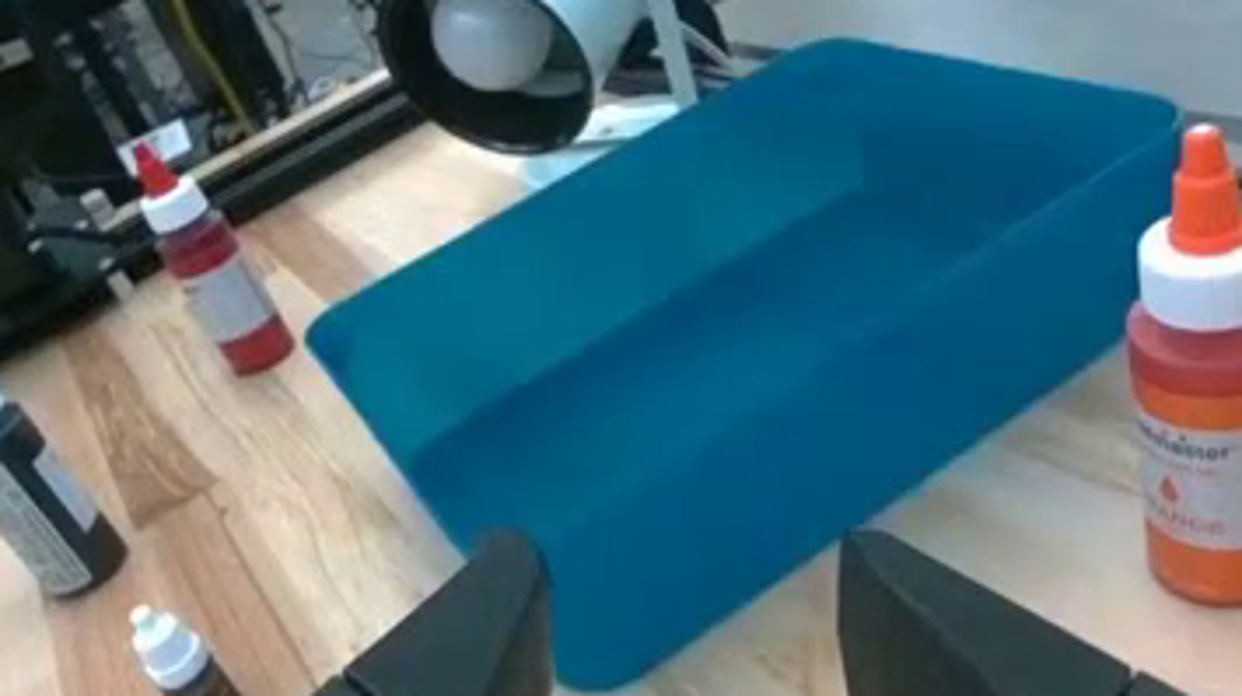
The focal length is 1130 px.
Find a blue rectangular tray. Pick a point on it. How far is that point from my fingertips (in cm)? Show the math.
Where the fingertips would meet: pixel (697, 568), depth ≈ 10.9 cm
Blue rectangular tray: pixel (760, 341), depth ≈ 43.5 cm
Ahead = object depth − fingertip depth = 43.5 − 10.9 = 32.6 cm
Right of the fingertips ≈ 5.6 cm
Down from the fingertips ≈ -3.2 cm
Total distance = √(ahead² + right² + down²) = √(32.6² + 5.6² + (-3.2)²) = 33.2 cm
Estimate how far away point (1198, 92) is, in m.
2.11
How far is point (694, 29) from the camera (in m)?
0.67
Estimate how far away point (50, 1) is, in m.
1.14
